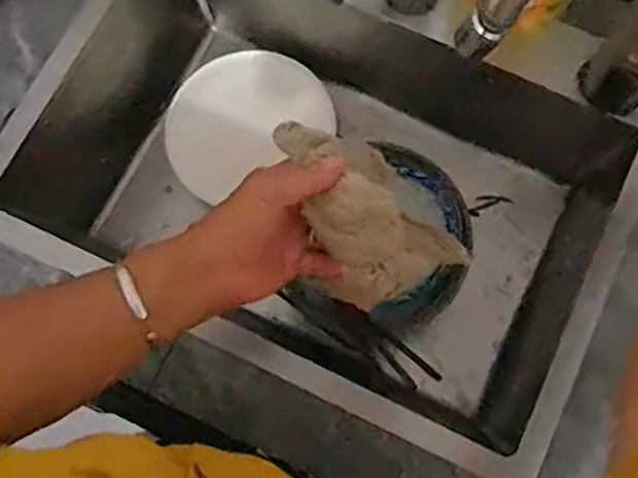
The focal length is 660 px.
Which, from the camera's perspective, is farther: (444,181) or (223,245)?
(444,181)

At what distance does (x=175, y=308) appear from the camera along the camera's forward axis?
41.4 centimetres

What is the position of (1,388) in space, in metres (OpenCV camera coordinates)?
(-0.170, 0.080, 0.380)

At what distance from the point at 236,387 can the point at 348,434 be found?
10.6cm

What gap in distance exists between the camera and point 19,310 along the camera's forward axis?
0.396 m

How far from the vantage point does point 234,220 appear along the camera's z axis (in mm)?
425

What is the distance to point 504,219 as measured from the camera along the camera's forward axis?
0.774 meters

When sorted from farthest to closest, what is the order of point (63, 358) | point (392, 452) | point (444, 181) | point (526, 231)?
point (526, 231)
point (444, 181)
point (392, 452)
point (63, 358)

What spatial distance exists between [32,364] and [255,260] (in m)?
0.137

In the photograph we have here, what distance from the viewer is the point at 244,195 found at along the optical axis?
43.2cm

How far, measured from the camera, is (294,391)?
591 millimetres

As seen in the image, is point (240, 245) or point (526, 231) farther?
point (526, 231)

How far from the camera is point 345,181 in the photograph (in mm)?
441

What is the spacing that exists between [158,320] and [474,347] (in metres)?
0.449

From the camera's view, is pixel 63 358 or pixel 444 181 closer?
pixel 63 358

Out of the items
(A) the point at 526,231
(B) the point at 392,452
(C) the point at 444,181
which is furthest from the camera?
(A) the point at 526,231

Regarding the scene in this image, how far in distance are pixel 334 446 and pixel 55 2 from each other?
1.670 ft

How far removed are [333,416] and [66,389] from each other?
254mm

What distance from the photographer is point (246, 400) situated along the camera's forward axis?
59.1 centimetres

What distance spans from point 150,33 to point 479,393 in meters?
0.553

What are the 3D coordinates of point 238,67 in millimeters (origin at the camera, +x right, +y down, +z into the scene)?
(-97, -211, 807)

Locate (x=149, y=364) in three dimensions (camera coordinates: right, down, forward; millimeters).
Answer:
(-143, 106, 586)

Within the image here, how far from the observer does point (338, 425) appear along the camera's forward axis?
1.903 feet
